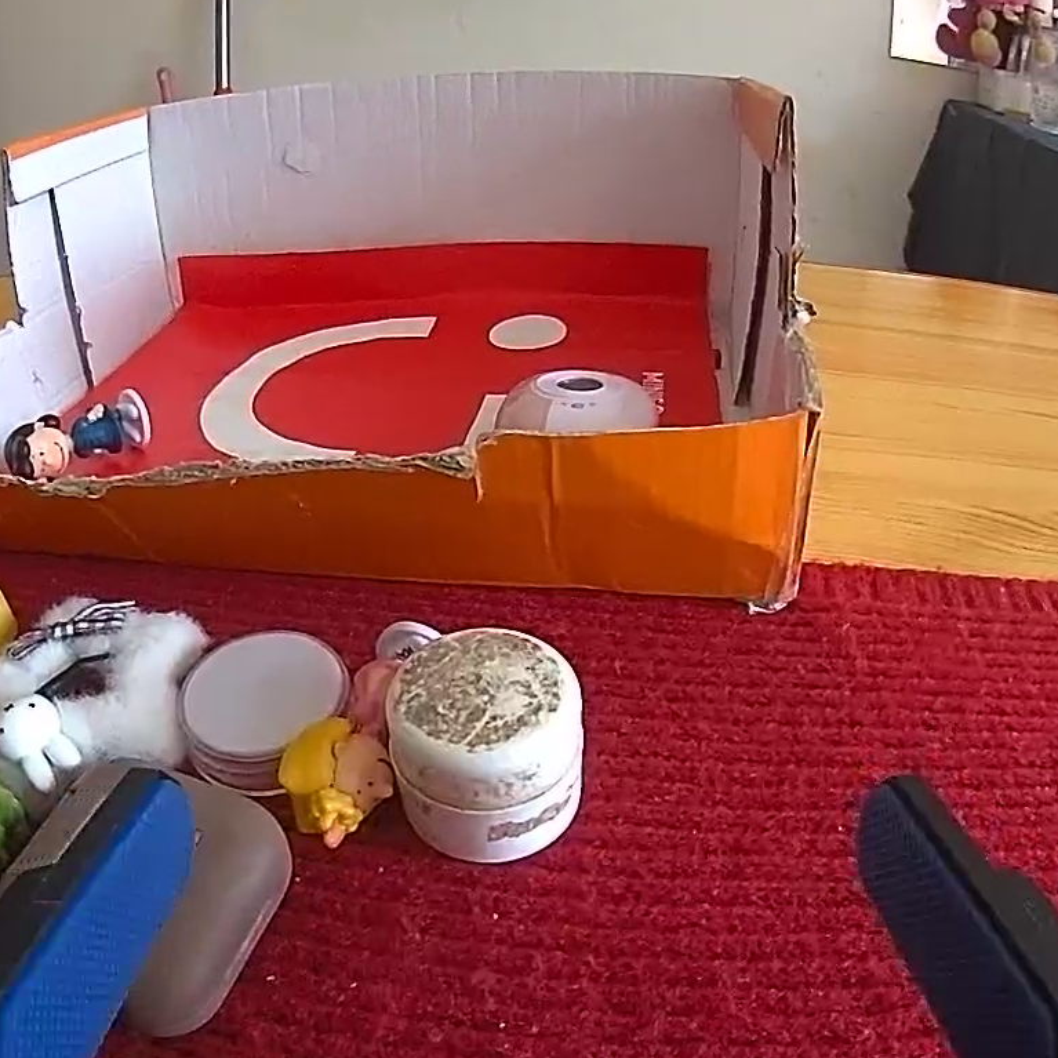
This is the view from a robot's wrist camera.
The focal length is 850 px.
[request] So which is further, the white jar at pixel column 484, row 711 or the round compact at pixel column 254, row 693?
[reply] round compact
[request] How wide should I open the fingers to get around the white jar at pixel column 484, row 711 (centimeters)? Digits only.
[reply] 3.3
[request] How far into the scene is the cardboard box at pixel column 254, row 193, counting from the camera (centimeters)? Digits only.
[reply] 36.4
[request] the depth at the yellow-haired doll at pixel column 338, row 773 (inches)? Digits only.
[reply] 5.9
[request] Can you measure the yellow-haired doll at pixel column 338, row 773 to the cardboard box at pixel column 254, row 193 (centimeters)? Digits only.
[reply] 31.1
